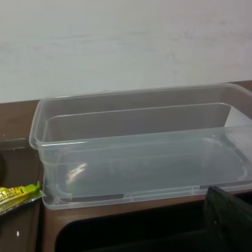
What's the distance from my viewpoint to the surface at (158, 54)?
Options: 608mm | 329mm
608mm
Depth estimate for the surface at (29, 108), please.
Options: 538mm | 1114mm
538mm
How long would a straight line from the surface at (172, 241) to the surface at (29, 108) be?
Options: 435mm | 216mm
435mm
Quick one: the surface at (164, 200) or the surface at (97, 26), which is farther out from the camera?
Options: the surface at (164, 200) | the surface at (97, 26)
the surface at (97, 26)
whats closer to the camera the surface at (172, 241) or the surface at (78, 112)
Options: the surface at (172, 241) | the surface at (78, 112)
the surface at (172, 241)
The surface at (93, 107) — depth?
Options: 180mm | 366mm
366mm
distance from the surface at (93, 107) to the surface at (78, 112)?
Options: 25mm | 38mm
25mm
